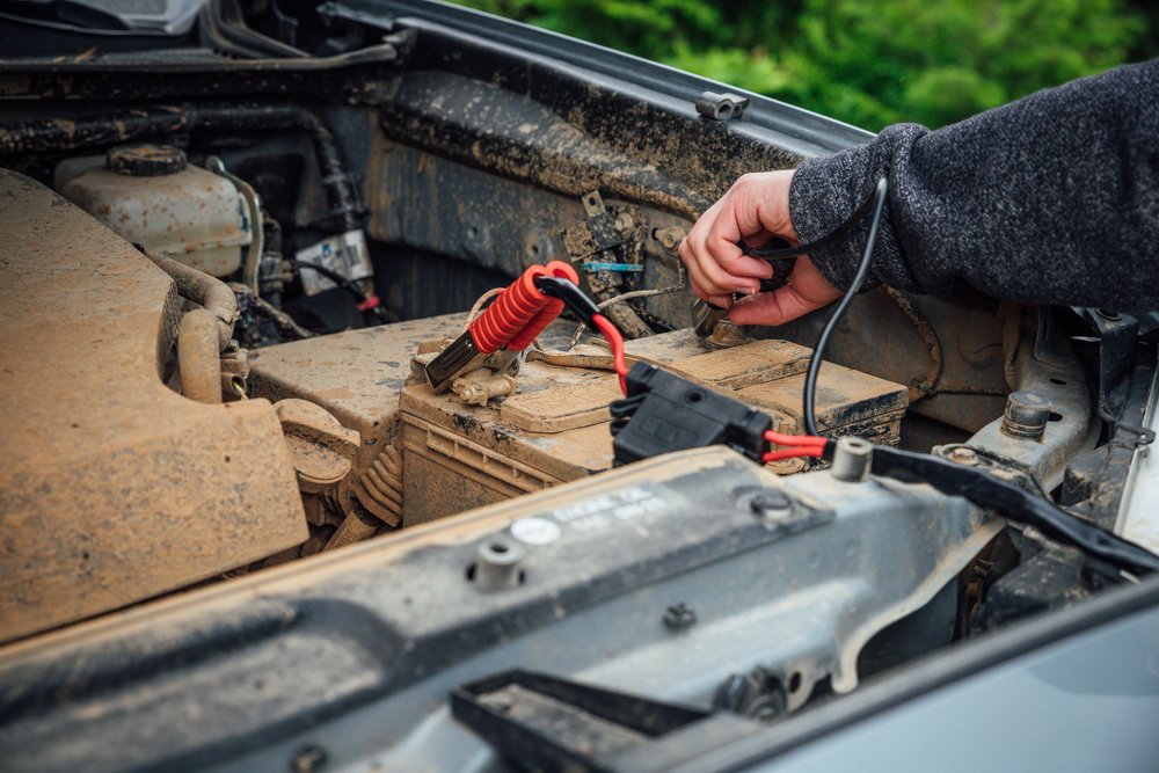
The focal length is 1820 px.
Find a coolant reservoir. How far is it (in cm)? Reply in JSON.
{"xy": [161, 203], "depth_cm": 122.9}
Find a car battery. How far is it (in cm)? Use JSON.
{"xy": [580, 417], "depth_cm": 99.9}
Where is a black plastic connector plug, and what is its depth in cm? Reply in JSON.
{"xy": [680, 418], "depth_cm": 86.8}
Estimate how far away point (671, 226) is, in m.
1.204
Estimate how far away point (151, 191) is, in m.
1.229
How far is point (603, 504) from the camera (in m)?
0.792
